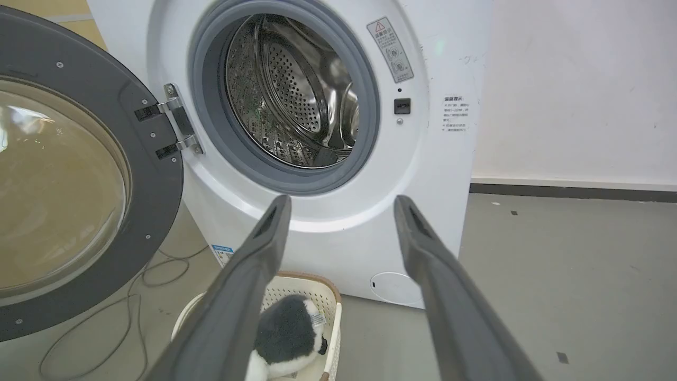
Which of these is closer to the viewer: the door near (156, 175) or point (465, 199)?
Point (465, 199).
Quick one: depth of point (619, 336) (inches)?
About 19.0in.
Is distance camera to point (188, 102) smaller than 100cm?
Yes.
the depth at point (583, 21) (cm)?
About 58.6cm.
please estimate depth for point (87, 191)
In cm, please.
About 38.5cm.
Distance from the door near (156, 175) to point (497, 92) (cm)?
About 86.7cm.
